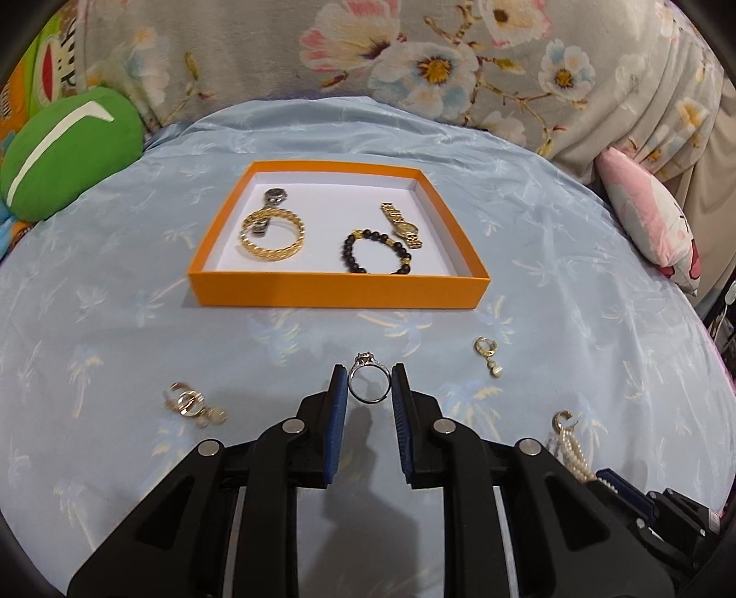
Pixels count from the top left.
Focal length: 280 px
Operator: Point to a gold link watch, then give the depth in centimeters.
Robot: (401, 226), 26.5 cm
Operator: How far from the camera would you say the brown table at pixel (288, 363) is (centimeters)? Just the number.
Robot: no brown table visible
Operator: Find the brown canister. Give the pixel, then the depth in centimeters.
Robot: not in the image
Operator: Tell me the distance between the camera and the pearl drop at pixel (487, 355). I need it in centimeters. Just the number.
Robot: 17.8
Operator: How far off is the point at (445, 118) from the point at (522, 221) (centimeters)? Just the number.
Robot: 34.4
Operator: Can you estimate how far the point at (592, 386) is from the grey-faced watch at pixel (272, 200) (centimeters)? Just the number.
Robot: 34.7
